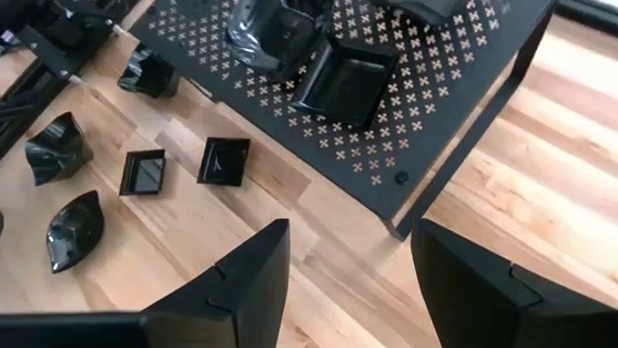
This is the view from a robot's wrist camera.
- camera depth of the surface at (320, 55): 11 inches
- the surface at (455, 125) vs the surface at (21, 215) nearer camera: the surface at (455, 125)
- real distance the surface at (305, 242) to the surface at (320, 55): 8 inches
- front-most of the surface at (457, 220), the surface at (7, 228): the surface at (457, 220)
